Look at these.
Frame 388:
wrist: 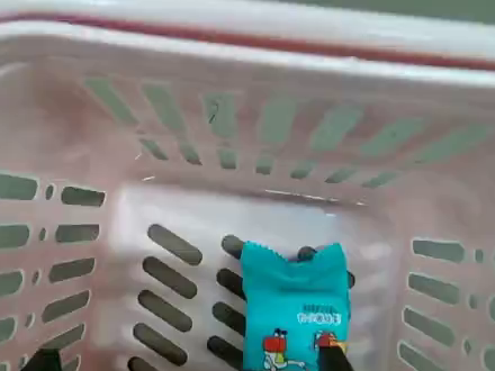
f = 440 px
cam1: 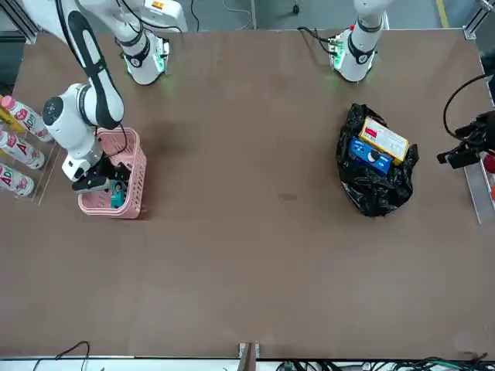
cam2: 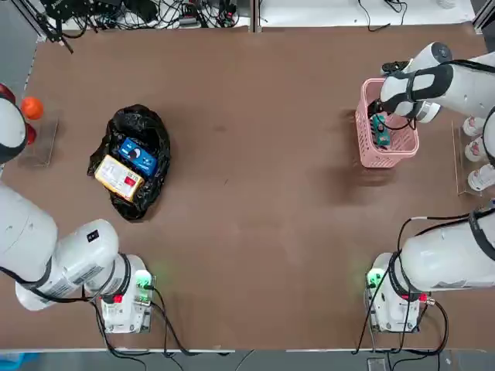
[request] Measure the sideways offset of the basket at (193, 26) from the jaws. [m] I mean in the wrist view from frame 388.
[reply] 0.004 m to the right
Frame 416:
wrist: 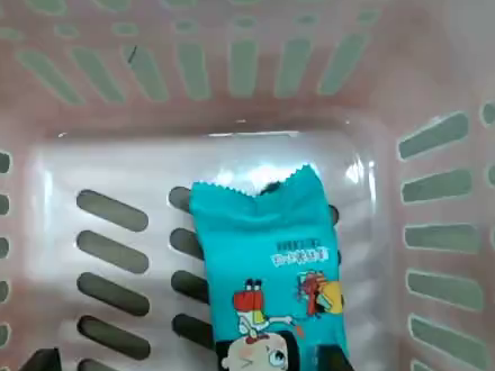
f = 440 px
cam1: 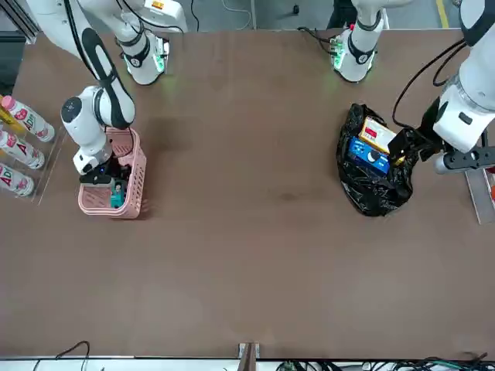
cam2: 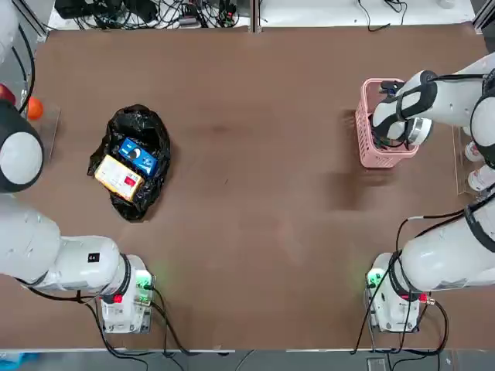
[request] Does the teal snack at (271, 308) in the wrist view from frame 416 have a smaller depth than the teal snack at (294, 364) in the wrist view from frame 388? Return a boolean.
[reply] true
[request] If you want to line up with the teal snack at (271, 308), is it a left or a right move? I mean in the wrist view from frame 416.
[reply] right
